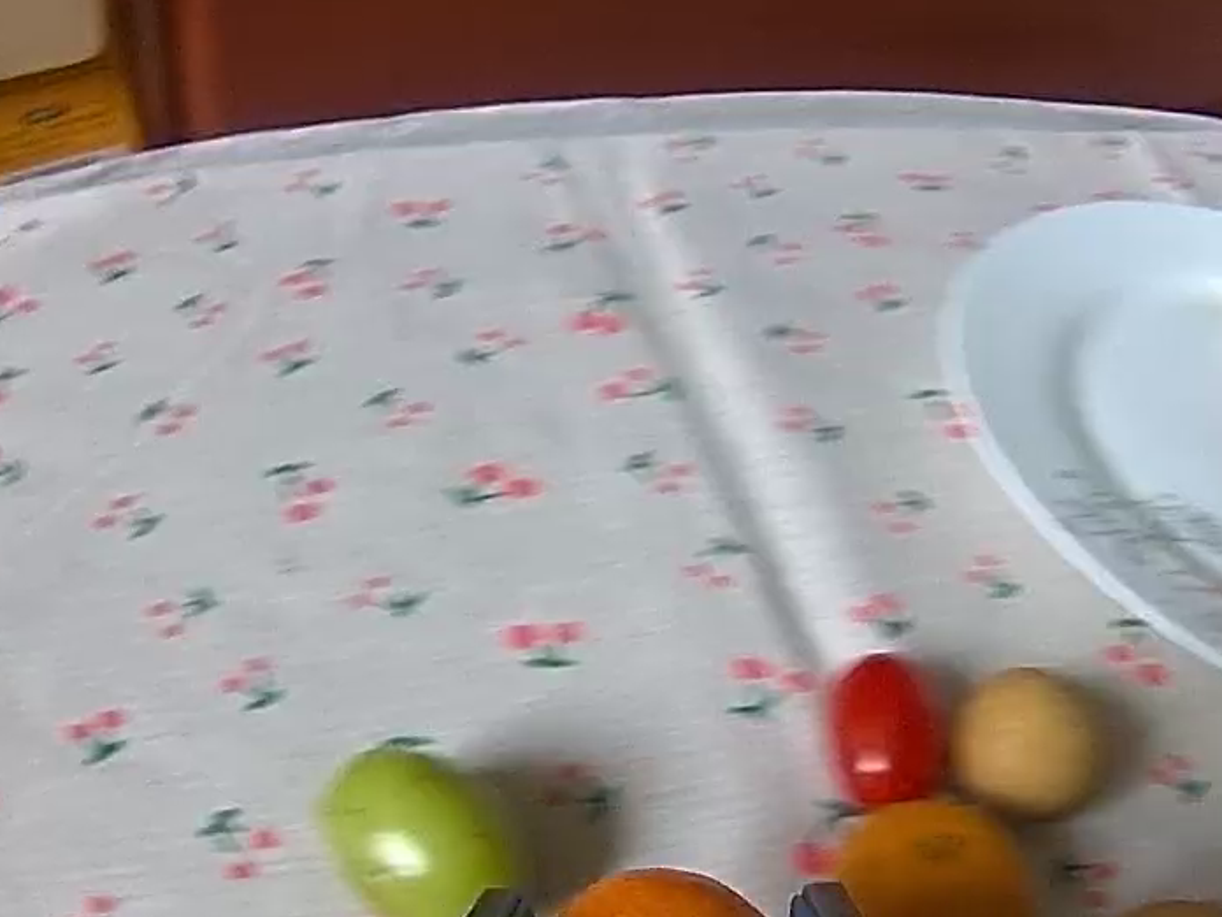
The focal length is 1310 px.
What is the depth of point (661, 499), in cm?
28.1
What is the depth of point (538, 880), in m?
0.216
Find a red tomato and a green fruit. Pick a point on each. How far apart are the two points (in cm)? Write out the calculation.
Red tomato: at (880, 717), depth ≈ 22.7 cm
Green fruit: at (411, 835), depth ≈ 19.4 cm
Offset across the image ≈ 7.7 cm
Depth offset = 22.7 - 19.4 = 3.3 cm
Straight-line distance = √(offset across the image² + depth offset²) = √(7.7² + 3.3²) = 8.4 cm
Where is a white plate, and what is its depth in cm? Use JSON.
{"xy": [1124, 383], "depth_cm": 32.3}
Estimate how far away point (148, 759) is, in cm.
22.0
